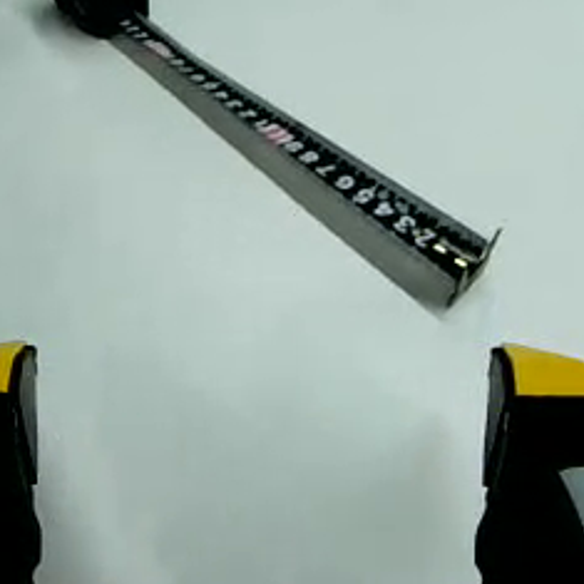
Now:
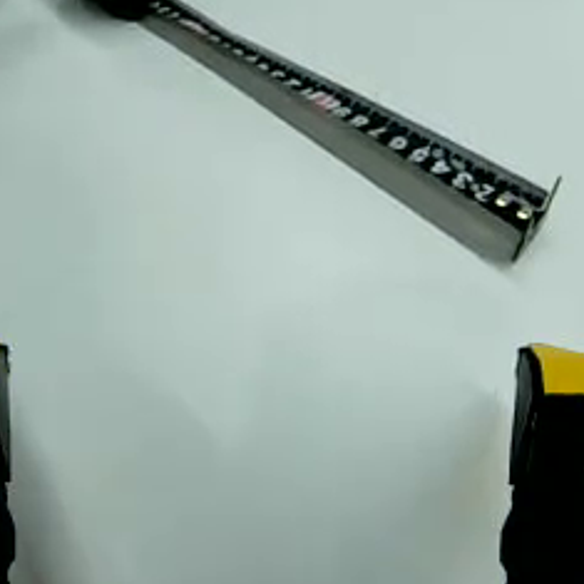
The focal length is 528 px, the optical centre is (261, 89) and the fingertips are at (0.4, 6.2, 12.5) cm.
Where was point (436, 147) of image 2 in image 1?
[381, 189]
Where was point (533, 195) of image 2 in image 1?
[472, 243]
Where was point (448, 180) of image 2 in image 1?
[390, 223]
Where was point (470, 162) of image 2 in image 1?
[414, 206]
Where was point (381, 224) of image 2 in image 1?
[325, 262]
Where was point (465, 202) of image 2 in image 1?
[405, 247]
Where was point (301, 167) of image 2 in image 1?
[253, 198]
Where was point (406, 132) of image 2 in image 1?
[354, 172]
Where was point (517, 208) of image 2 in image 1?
[455, 256]
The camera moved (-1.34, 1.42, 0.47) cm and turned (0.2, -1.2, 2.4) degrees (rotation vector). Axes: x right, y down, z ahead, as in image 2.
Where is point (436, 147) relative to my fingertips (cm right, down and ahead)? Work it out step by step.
In image 1: (381, 189)
Lens distortion: too large to triangulate
Estimated depth ≈ 18.5 cm
Right of the camera ≈ 6.4 cm
Down from the camera ≈ 2.1 cm
Offset = (right, down, depth) − fingertips = (6.4, 2.1, 18.5) − (0.4, 6.2, 12.5) = (6.0, -4.1, 6.0) cm
Is that point where the fingertips would close? no
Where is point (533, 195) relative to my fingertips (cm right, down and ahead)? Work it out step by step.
In image 1: (472, 243)
Lens distortion: too large to triangulate
Estimated depth ≈ 15.8 cm
Right of the camera ≈ 9.1 cm
Down from the camera ≈ 3.5 cm
Offset = (right, down, depth) − fingertips = (9.1, 3.5, 15.8) − (0.4, 6.2, 12.5) = (8.7, -2.7, 3.3) cm
Is that point where the fingertips would close? no
